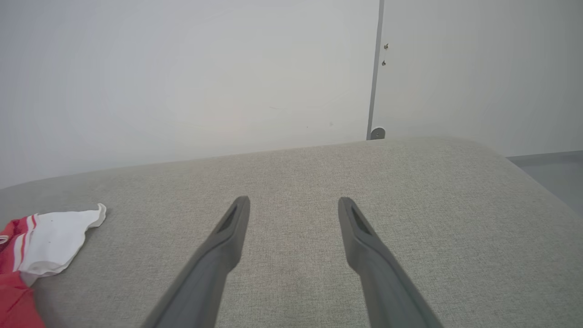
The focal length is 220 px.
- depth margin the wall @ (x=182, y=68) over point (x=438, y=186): 19.9 centimetres
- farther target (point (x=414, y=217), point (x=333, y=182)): point (x=333, y=182)
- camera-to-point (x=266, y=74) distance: 53.3 centimetres
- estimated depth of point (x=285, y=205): 29.9 centimetres
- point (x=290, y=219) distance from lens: 27.9 centimetres
